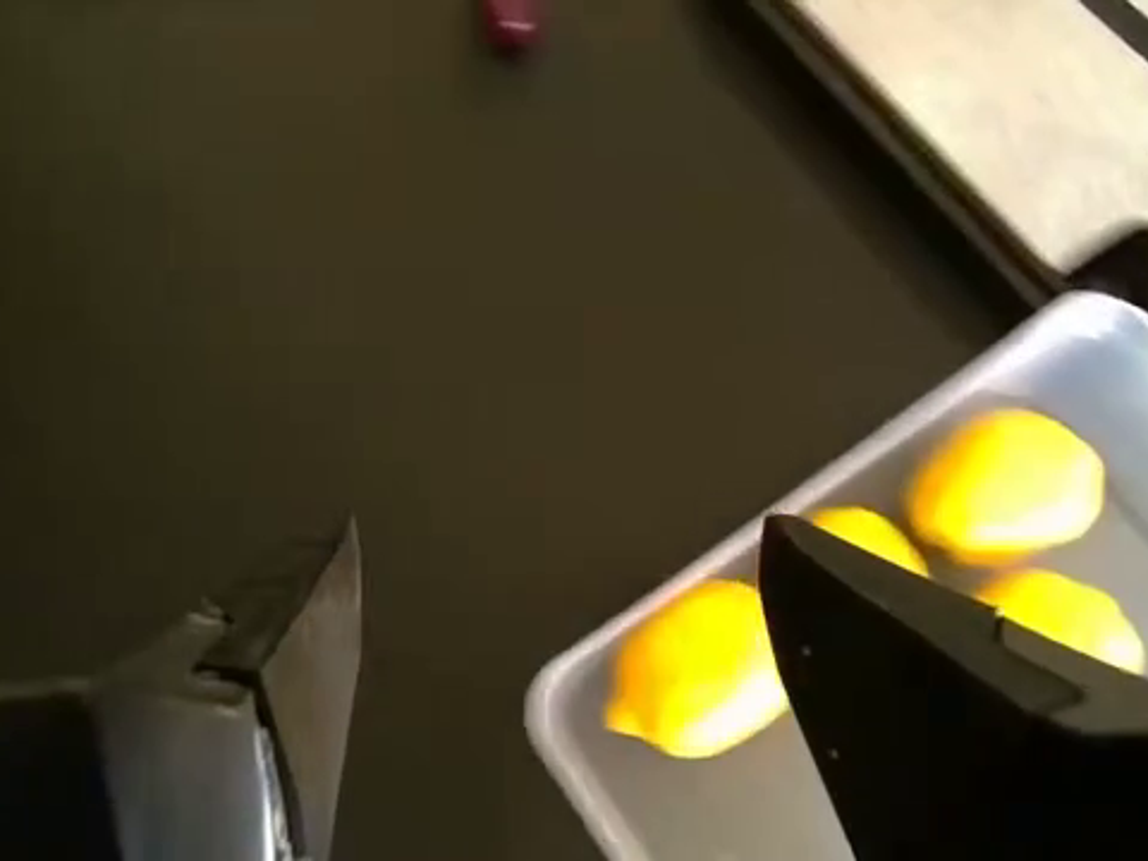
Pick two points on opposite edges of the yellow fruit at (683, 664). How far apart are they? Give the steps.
Physical size ~ 5.2 cm
Endpoints: (668, 607), (707, 755)
Size in pixels = sqrt((707 - 668)**2 + (755 - 607)**2) = 153 px
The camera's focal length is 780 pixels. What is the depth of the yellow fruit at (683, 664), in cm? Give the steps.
Depth = focal length * physical size / size in pixels = 780 * 5.2 / 153 = 26.5 cm
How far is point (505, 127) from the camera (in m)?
0.373
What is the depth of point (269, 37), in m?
0.395
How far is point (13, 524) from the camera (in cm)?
32.1
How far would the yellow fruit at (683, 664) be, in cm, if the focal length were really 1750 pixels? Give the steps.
Depth = focal length * physical size / size in pixels = 1750 * 5.2 / 153 = 59.5 cm
